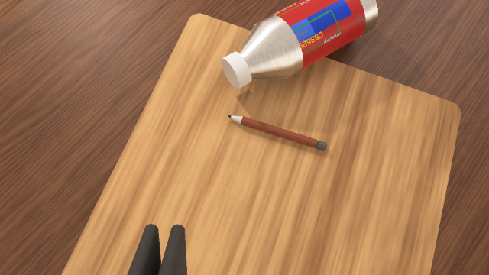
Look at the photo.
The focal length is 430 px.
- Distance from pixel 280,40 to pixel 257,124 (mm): 77
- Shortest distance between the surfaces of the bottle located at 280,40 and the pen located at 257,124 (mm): 24
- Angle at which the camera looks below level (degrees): 69
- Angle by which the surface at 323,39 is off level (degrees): 51
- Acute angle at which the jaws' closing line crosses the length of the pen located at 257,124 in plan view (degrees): 17
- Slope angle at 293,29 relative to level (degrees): 9
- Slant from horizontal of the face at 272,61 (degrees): 52
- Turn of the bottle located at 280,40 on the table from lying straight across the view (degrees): 33
